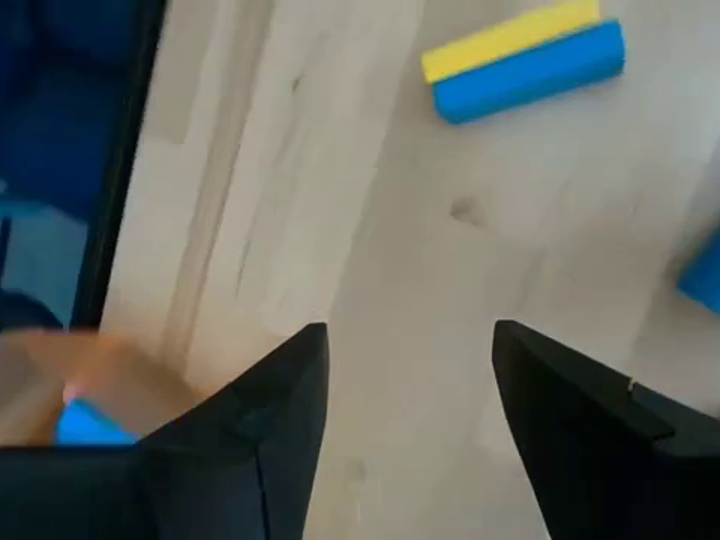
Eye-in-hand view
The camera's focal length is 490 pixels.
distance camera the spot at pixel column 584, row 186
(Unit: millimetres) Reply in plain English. The spot at pixel column 584, row 186 has a depth from the camera of 211 millimeters.
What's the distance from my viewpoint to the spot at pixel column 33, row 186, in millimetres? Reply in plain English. The estimated depth of the spot at pixel column 33, row 186 from the camera is 779 millimeters.
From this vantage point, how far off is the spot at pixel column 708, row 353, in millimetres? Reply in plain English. The estimated depth of the spot at pixel column 708, row 353 from the camera is 191 millimeters.
